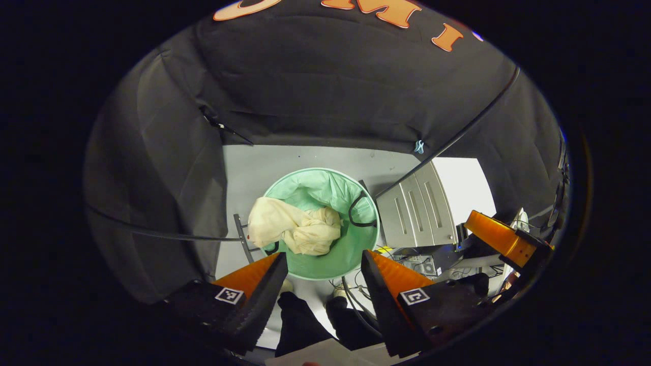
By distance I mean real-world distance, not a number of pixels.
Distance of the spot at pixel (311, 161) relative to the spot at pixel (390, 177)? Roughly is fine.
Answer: My estimate is 22 inches.
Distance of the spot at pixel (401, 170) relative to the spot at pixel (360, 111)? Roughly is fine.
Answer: My estimate is 23 inches.
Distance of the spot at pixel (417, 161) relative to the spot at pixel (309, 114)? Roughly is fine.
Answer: My estimate is 37 inches.
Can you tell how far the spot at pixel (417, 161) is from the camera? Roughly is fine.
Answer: 45 inches, roughly.
